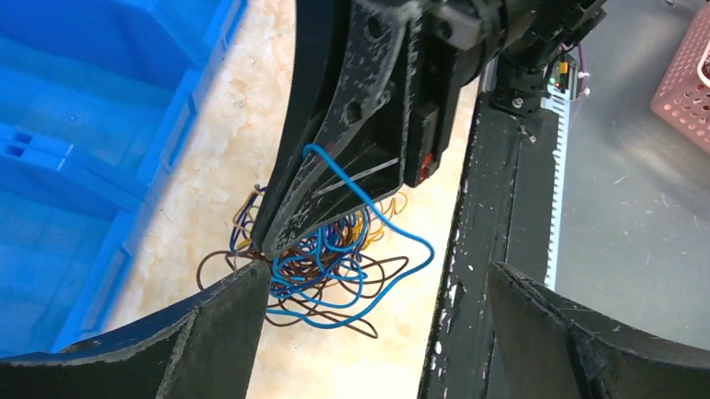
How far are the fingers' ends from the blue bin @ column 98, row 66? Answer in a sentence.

That's about 426mm.

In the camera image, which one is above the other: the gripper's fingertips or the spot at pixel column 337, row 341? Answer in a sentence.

The gripper's fingertips appear above the spot at pixel column 337, row 341 in the camera image.

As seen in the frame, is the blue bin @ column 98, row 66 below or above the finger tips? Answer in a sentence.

In the frame, the blue bin @ column 98, row 66 is above the finger tips.

